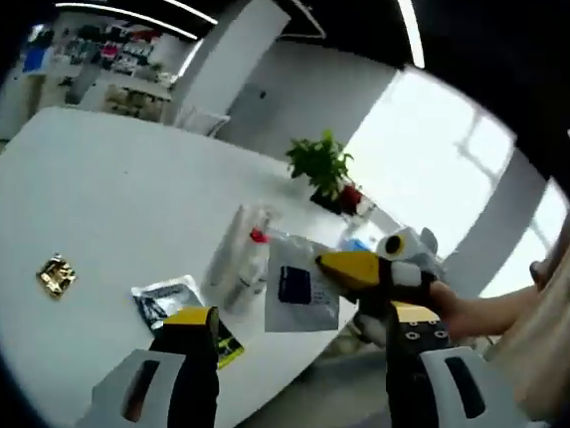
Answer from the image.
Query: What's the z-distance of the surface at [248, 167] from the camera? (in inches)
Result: Around 42.3 in.
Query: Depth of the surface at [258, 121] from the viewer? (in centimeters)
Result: About 296.6 cm.
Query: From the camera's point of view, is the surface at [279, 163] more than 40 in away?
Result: Yes
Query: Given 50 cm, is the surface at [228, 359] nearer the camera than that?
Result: Yes
